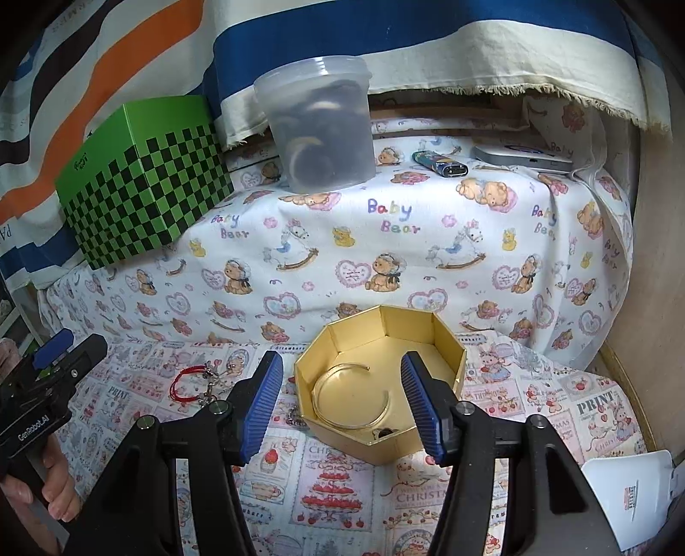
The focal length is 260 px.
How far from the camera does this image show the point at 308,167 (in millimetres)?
184

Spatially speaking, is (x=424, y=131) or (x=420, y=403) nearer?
(x=420, y=403)

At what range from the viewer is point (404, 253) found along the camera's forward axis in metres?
0.196

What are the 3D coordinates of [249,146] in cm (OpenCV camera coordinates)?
(-10.8, -16.5, 25.9)

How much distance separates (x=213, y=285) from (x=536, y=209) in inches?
11.54

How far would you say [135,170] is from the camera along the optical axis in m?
0.143

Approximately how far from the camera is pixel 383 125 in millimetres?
235

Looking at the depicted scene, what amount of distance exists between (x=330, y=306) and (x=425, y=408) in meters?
0.164

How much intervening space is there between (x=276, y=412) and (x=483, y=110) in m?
0.388

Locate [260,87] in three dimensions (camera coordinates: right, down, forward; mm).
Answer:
(-61, -149, 146)

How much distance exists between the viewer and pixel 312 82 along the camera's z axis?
0.457ft

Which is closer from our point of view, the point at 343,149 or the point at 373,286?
the point at 343,149

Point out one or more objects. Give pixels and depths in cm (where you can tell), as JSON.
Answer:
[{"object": "patchwork cloth", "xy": [591, 406]}, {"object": "bear cloth", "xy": [385, 257], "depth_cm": 20.1}, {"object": "gold box", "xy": [381, 377], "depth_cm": 20.9}]

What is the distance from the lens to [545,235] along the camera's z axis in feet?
0.552

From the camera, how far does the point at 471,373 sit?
198 millimetres

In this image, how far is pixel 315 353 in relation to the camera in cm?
21.2

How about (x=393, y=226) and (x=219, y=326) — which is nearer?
(x=393, y=226)

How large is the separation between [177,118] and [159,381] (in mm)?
285
